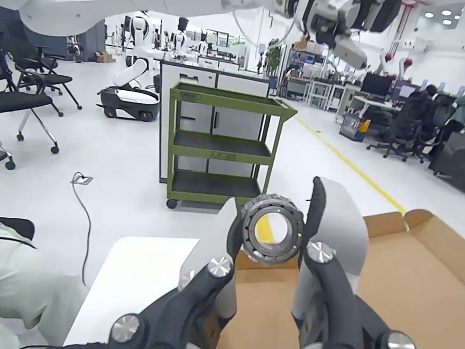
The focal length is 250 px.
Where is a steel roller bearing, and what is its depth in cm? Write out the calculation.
Pixel: (268, 254)
Opposite edges: (271, 194), (274, 264)
Apparent span = sqrt((274 - 271)**2 + (264 - 194)**2) = 70 px
Actual span ~ 3.3 cm
Distance = focal length * actual span / apparent span = 250 * 3.3 / 70 = 11.8 cm
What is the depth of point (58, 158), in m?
1.968
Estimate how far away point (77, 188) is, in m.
1.671
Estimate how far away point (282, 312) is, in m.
0.437
